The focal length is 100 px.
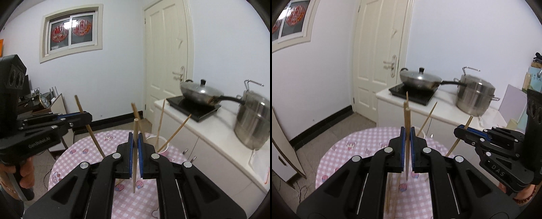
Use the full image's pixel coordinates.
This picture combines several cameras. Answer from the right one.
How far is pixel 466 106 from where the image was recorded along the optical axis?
1.988 ft

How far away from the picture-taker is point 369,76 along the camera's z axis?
51.27 inches

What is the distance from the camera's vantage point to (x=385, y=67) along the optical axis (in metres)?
1.145

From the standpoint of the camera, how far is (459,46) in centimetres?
74.8

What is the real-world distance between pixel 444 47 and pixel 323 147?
70.63 inches

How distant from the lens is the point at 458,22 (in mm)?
650

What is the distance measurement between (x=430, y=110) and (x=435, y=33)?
72.6cm

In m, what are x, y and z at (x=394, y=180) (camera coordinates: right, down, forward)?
(-0.044, 0.253, 0.276)

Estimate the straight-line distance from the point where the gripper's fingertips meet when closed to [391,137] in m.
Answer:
0.356

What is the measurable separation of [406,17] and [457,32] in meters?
0.543

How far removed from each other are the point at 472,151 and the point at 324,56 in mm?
1853

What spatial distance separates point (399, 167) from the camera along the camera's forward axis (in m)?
0.066

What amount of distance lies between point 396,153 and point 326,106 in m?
1.693

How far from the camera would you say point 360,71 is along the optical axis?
134.3 centimetres

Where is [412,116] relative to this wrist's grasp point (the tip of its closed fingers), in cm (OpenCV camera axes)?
(2.6, 4.3, 49.1)

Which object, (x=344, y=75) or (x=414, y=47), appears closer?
(x=414, y=47)

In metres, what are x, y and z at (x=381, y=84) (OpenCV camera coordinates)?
(-0.328, -0.248, 1.259)

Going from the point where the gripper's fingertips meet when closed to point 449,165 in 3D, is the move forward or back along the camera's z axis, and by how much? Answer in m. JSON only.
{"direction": "back", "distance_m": 0.066}

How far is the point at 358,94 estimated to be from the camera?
1534 millimetres

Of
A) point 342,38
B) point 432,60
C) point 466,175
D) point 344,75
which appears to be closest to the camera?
point 466,175

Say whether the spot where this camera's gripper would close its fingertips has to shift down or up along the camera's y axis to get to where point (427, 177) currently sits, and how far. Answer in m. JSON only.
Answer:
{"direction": "down", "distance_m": 0.224}

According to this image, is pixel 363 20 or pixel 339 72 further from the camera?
pixel 339 72

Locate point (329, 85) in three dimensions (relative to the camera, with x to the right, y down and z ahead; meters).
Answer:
(-1.150, -0.268, 1.207)

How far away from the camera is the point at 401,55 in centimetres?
100.6

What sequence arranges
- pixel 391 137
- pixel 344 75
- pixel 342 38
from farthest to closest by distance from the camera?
pixel 344 75, pixel 342 38, pixel 391 137

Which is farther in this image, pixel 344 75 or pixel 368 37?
pixel 344 75

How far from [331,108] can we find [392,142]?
1.737 m
